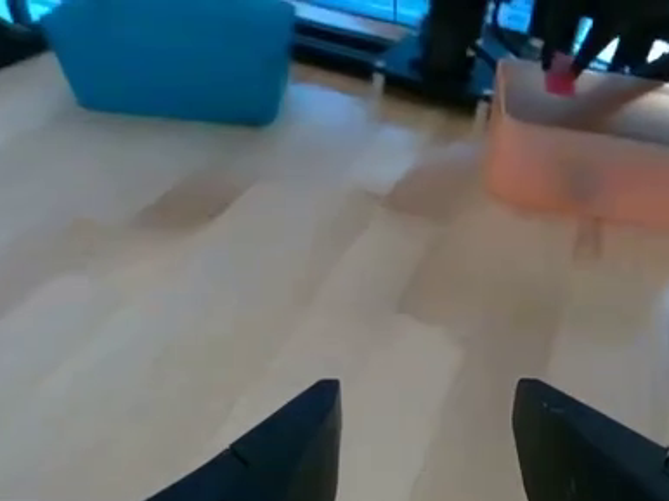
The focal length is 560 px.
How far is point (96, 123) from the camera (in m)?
0.462
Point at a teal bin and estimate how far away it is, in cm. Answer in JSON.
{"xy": [170, 66], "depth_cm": 44.9}
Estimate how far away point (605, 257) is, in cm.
41.0
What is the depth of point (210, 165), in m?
0.436
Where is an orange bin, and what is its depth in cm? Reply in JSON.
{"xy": [617, 153], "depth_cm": 39.5}
